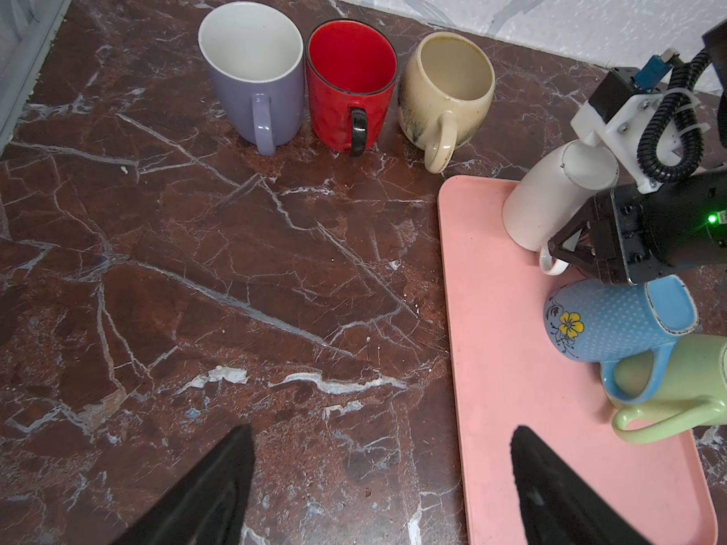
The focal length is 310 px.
Q: How far to go forward till I'm level with the pink tray at <519, 384>?
Options: 297 mm | 99 mm | 171 mm | 57 mm
A: 171 mm
Q: Robot self-check: advance 400 mm in gripper direction; still short of the blue mug at <607, 324>?
Options: Yes | No
A: No
Q: How far from the tips of my gripper is the green mug at <719, 387>?
Options: 1615 mm | 938 mm | 316 mm | 545 mm
A: 316 mm
Q: What 3D move, in the hand's own frame, puts the fingertips on the white mug at <576, 171>?
Options: 183 mm left, 37 mm down, 233 mm forward | 183 mm right, 37 mm up, 233 mm forward | 183 mm left, 37 mm up, 233 mm forward | 183 mm right, 37 mm down, 233 mm forward
A: 183 mm right, 37 mm up, 233 mm forward
Q: How far must the arm move sideways so the gripper is aligned with the pink tray at <519, 384>?
Options: 141 mm left | 141 mm right
A: 141 mm right
Q: lateral delta fingertips to the blue mug at <607, 324>
Options: 211 mm right | 211 mm left
A: 211 mm right
